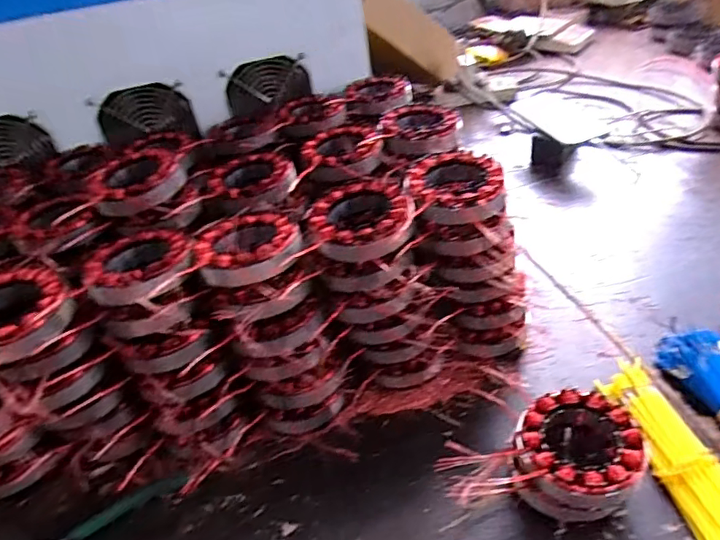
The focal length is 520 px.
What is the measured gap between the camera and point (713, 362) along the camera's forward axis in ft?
1.468

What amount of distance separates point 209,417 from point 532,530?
27.8 centimetres

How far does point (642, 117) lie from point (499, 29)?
0.584 metres

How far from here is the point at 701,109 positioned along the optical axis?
3.133 ft

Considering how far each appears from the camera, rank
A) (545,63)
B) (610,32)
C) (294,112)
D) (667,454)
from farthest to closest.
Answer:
(610,32)
(545,63)
(294,112)
(667,454)

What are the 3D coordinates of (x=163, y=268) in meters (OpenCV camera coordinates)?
(-0.156, -0.001, 0.418)

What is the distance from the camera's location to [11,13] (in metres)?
0.757

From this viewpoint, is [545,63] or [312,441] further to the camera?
[545,63]

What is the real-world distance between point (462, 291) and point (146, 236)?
29.4 centimetres

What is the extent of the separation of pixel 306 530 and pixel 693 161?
2.532 feet

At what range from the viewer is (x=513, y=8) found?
1.507m

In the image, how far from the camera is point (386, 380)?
524 millimetres

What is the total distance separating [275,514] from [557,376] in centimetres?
28.7

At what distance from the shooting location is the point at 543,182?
2.714 ft

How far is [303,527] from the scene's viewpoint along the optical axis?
1.376ft

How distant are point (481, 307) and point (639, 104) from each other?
0.804 meters

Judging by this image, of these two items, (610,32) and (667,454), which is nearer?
(667,454)

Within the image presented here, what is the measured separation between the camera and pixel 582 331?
1.756 feet

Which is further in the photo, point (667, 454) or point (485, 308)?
point (485, 308)

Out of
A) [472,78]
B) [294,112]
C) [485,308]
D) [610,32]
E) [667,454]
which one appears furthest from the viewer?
[610,32]

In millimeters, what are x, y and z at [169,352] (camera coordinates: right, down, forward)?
(-158, 69, 438)

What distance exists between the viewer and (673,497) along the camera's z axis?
0.385 m

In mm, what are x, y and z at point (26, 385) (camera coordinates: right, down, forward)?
(-249, 86, 397)
